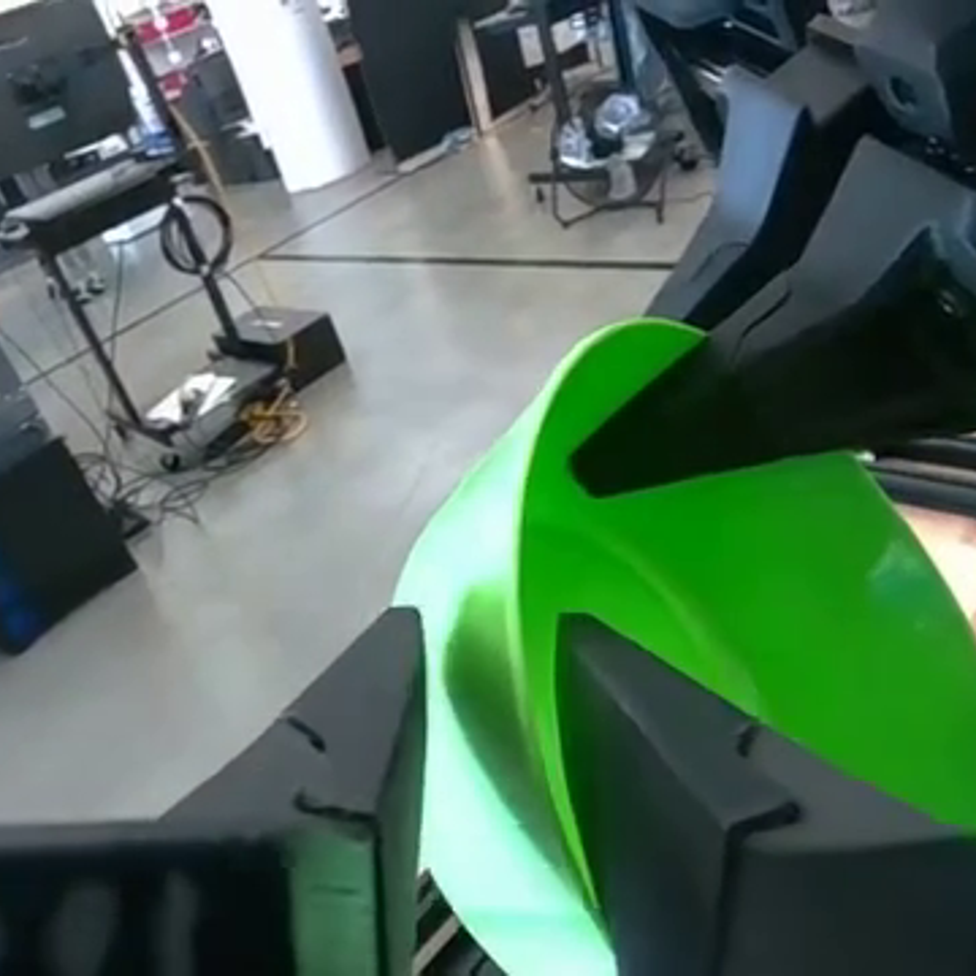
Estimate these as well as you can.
how far in front of the tool tip is the green bowl at 755,570, along the approach
In mm, please. Digits only.
76
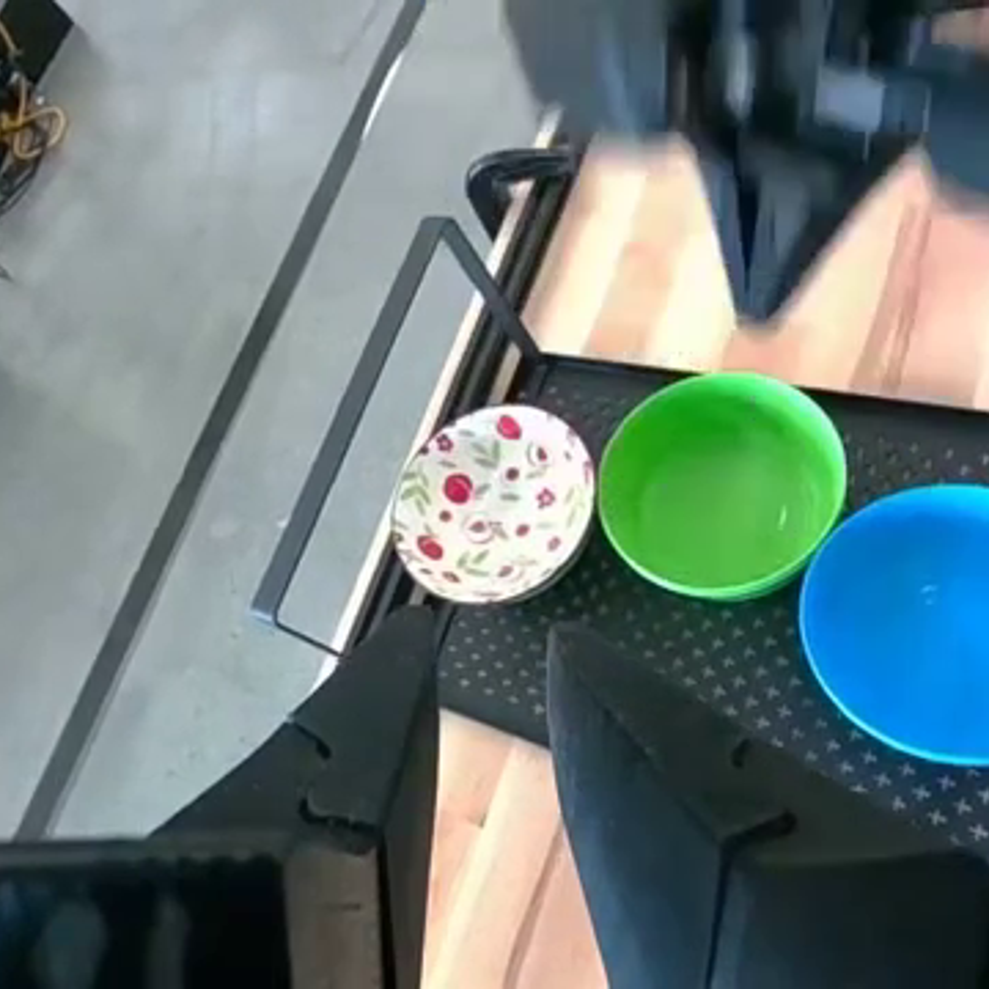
how far in front of the tool tip is the floral mini bowl at 493,498, along the approach
In mm, please. Digits only.
413
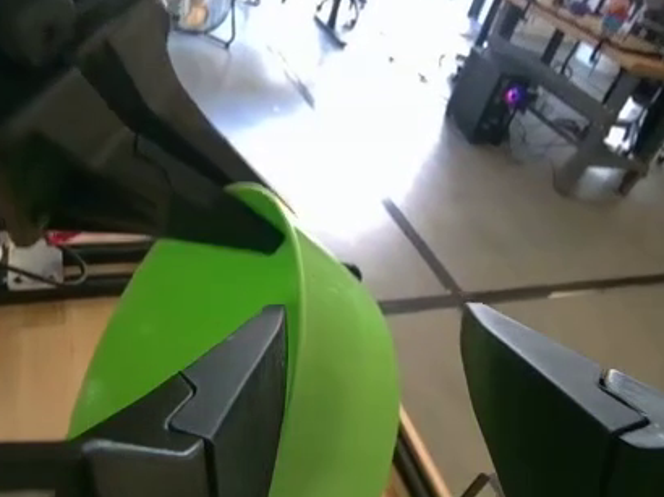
how far in front of the tool tip is the green bowl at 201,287, along the approach
In mm, please. Digits only.
69
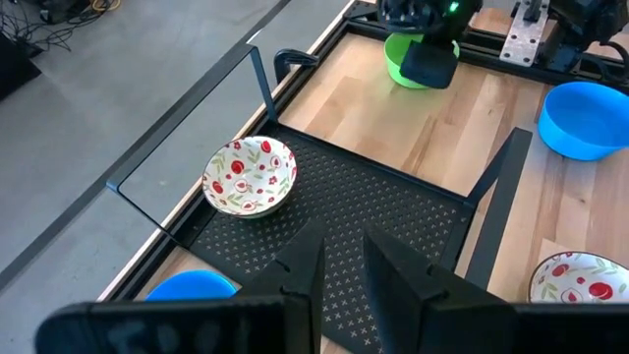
how far in front of the tool tip is the white floral bowl at 250,173, along the approach
In mm, please. Digits only.
327
